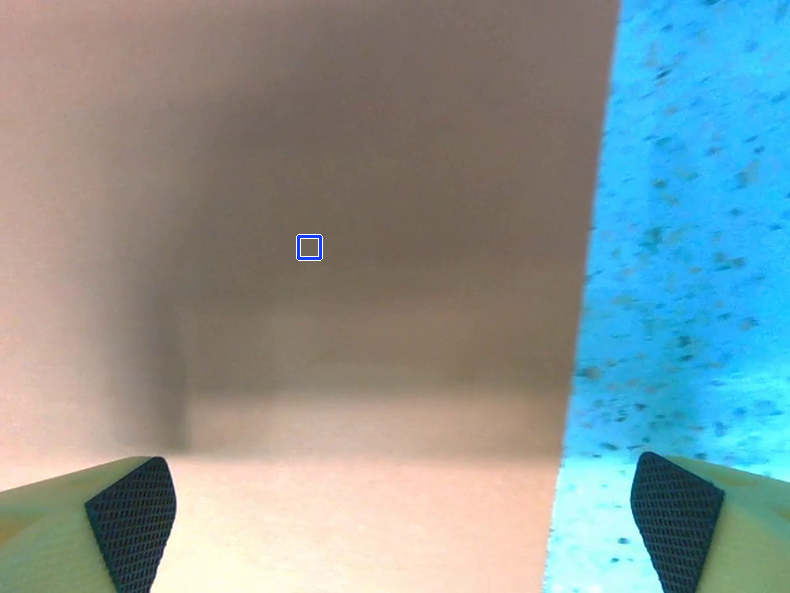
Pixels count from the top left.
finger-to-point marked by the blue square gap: 4.8 centimeters
